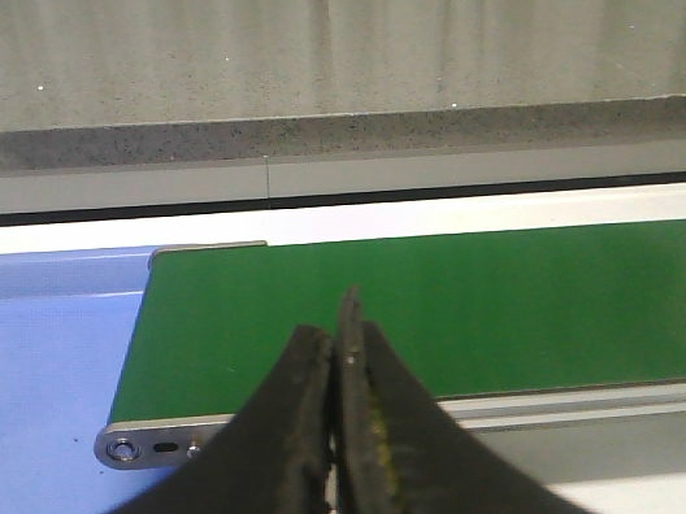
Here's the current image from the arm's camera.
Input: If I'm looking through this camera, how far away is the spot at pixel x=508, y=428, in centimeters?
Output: 34.3 cm.
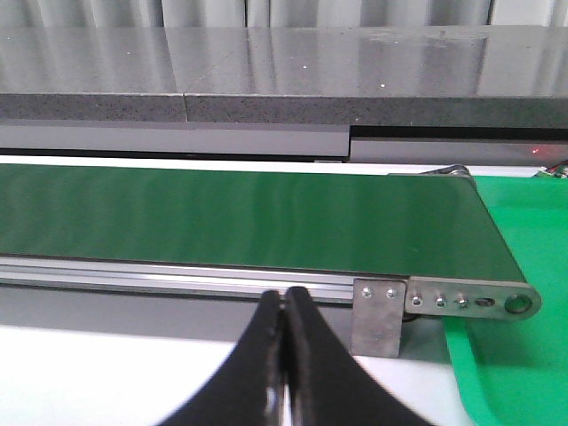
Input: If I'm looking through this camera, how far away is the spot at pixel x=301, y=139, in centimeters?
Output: 60.2 cm.
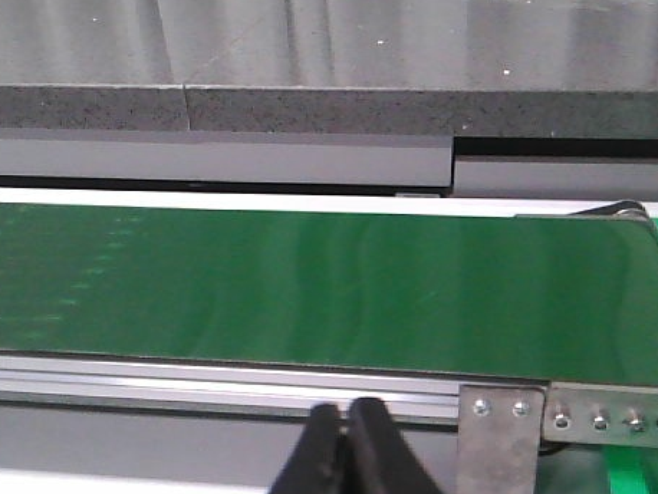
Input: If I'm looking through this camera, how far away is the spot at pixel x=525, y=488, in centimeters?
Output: 30.3 cm.
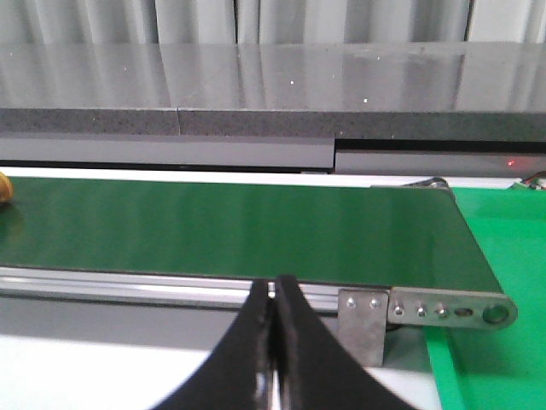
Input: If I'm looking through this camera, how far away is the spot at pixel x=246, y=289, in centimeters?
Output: 30.0 cm.
